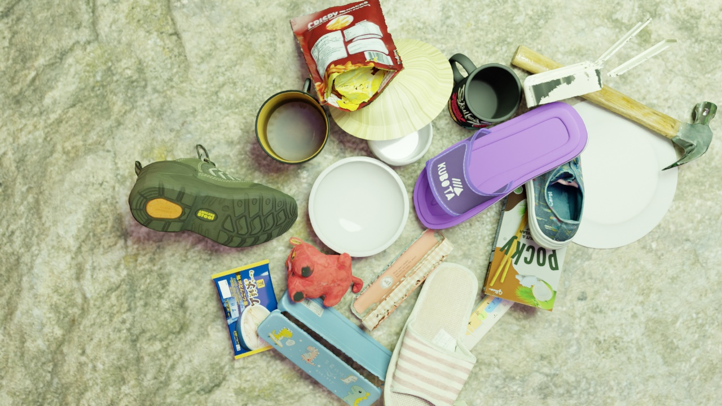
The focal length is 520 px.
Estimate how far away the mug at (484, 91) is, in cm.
76.3
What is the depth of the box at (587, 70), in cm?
69.9
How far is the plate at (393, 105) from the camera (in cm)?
73.5
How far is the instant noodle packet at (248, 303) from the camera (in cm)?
79.1
